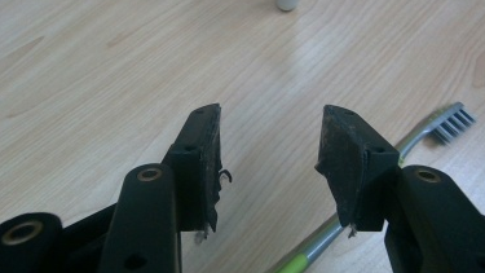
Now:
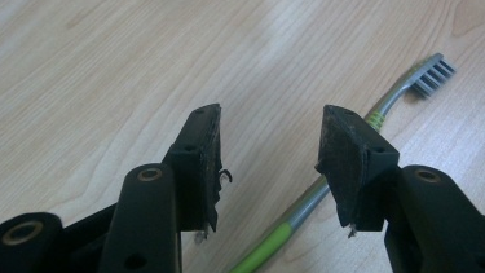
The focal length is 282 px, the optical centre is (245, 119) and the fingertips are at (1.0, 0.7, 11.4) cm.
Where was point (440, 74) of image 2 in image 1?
[460, 122]
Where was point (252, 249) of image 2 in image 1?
out of view
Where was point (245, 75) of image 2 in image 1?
[271, 106]
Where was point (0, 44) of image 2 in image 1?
[45, 56]
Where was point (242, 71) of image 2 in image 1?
[268, 102]
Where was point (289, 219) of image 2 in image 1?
[305, 250]
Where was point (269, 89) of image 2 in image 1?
[293, 122]
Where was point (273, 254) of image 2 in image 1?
out of view
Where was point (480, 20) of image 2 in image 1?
out of view
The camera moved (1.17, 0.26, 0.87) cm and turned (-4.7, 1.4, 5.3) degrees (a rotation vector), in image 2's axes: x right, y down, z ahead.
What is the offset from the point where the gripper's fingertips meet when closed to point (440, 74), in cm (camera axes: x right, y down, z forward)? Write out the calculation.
Same point in image 1: (460, 122)
Lens distortion: small
With the camera's turn undone = (460, 122) rotated by (4.7, -1.4, -5.3) degrees = (449, 80)
Shift in x = 449 - 440 = 9 px, too small to triangulate
Estimated depth: about 16.2 cm
Right of the camera = (x - centre x) * depth / focal length = (440 - 245) * 16.2 / 282 = 11.2 cm
Down from the camera = (y - centre y) * depth / focal length = (74 - 119) * 16.2 / 282 = -2.6 cm
From the fingertips = (right, down, depth) - fingertips = (11.2, -2.6, 16.2) - (1.0, 0.7, 11.4) = (10.2, -3.3, 4.8) cm
Between the fingers? no
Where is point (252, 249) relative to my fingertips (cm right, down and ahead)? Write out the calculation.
Same point in image 1: out of view, so can't triangulate
Estimated depth: about 15.3 cm
Right of the camera = (x - centre x) * depth / focal length = (252 - 245) * 15.3 / 282 = 0.4 cm
Down from the camera = (y - centre y) * depth / focal length = (249 - 119) * 15.3 / 282 = 7.1 cm
From the fingertips = (right, down, depth) - fingertips = (0.4, 7.1, 15.3) - (1.0, 0.7, 11.4) = (-0.6, 6.4, 3.9) cm
Between the fingers? no
